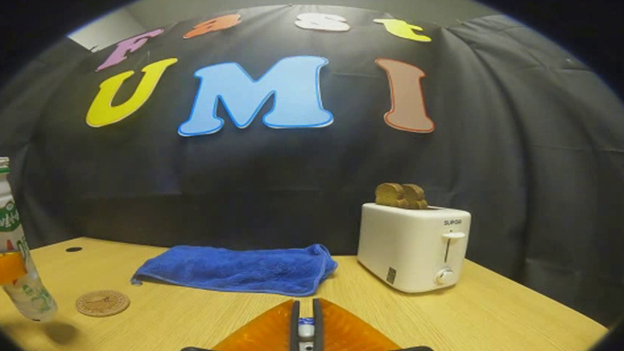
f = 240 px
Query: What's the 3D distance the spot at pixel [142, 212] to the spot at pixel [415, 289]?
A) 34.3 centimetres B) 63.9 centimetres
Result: B
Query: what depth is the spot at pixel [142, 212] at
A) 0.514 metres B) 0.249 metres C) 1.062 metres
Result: A
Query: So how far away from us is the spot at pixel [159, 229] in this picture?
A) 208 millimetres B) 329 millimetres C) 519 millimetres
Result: C
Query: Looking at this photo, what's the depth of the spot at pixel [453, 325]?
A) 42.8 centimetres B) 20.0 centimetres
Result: B
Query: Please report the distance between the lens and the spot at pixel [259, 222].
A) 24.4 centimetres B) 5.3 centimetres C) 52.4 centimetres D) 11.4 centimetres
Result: C
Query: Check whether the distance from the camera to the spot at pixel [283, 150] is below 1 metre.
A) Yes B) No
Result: A
